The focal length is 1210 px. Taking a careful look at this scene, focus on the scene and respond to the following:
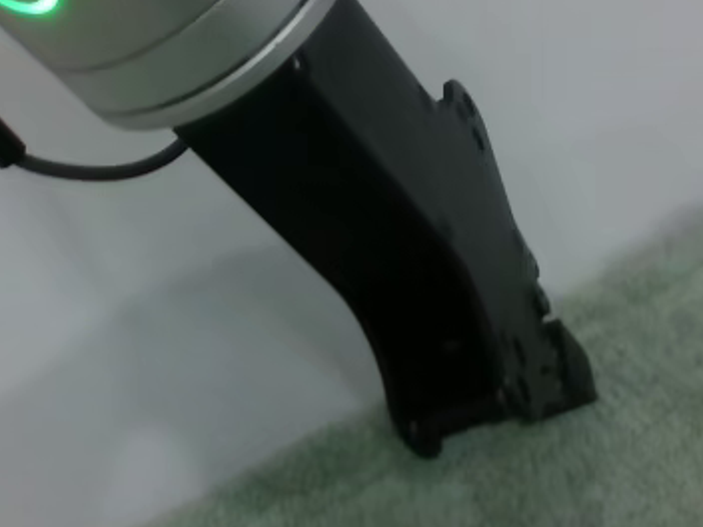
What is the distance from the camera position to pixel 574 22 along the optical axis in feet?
1.448

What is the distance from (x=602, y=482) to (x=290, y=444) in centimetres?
7.6

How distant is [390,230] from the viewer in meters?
0.224

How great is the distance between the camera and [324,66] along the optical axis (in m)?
0.197

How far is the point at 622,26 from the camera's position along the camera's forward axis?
438mm

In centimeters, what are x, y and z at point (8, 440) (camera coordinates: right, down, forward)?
(-8.6, 4.5, 30.6)

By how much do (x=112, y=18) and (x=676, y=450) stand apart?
0.182 metres

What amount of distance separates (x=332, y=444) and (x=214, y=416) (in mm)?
33

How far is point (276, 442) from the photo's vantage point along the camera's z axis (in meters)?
0.301

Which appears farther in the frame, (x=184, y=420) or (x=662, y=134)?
(x=662, y=134)

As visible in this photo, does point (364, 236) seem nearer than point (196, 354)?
Yes

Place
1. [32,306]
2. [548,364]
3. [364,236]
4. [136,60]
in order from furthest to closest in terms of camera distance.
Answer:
[32,306] → [548,364] → [364,236] → [136,60]

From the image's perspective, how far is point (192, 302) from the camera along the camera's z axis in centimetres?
34.0

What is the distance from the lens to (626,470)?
0.288m

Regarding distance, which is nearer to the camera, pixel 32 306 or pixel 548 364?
pixel 548 364

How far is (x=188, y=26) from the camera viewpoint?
176 millimetres

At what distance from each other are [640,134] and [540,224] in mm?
57

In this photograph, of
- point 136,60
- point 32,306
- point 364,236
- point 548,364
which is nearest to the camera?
point 136,60

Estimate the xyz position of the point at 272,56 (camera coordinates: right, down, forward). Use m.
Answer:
(-0.012, -0.032, 0.184)

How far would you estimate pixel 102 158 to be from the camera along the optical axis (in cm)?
39.0

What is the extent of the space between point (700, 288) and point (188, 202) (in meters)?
0.153

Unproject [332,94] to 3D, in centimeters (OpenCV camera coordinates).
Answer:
(-0.3, -2.8, 19.9)

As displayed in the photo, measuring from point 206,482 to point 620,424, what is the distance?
0.335 feet
